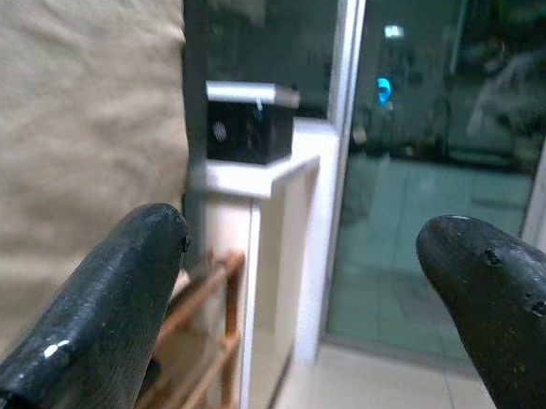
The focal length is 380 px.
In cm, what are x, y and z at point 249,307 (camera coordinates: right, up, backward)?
(-4.7, -20.7, -77.2)

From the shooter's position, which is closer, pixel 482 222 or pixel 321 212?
pixel 482 222

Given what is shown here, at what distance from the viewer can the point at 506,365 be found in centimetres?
7.1

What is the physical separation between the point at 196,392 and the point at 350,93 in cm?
80.4

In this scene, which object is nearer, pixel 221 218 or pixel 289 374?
pixel 221 218

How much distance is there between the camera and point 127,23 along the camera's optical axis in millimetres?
359

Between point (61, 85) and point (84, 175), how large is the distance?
76 millimetres

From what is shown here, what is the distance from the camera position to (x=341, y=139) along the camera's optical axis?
3.510 feet

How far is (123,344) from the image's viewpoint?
0.065m

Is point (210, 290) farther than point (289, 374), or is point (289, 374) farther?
point (289, 374)

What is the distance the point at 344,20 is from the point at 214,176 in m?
0.602

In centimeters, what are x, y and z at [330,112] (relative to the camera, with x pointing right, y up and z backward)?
(16.2, 26.0, -105.6)

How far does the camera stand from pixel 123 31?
13.97 inches

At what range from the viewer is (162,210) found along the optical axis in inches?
3.58

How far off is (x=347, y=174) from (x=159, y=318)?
1187 mm

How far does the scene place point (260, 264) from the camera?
0.765 metres

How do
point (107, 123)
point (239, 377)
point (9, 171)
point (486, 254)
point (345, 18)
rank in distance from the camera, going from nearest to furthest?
point (486, 254)
point (9, 171)
point (107, 123)
point (239, 377)
point (345, 18)

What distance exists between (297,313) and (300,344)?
0.105 meters

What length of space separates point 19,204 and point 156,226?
254mm

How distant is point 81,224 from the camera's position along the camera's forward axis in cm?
33.7

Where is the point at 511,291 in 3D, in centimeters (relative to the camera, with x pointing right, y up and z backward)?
(4.3, -1.6, -6.8)

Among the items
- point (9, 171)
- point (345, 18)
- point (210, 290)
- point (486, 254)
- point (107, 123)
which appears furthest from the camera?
point (345, 18)

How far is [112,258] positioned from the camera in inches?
2.71
